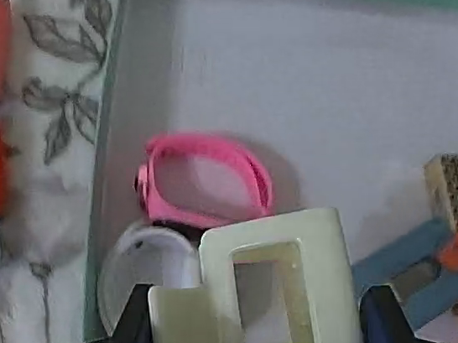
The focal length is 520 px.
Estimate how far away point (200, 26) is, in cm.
28.2
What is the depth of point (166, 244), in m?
0.212
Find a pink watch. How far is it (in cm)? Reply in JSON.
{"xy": [178, 145], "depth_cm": 23.9}
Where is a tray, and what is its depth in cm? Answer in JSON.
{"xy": [346, 80], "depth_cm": 28.1}
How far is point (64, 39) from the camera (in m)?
0.271
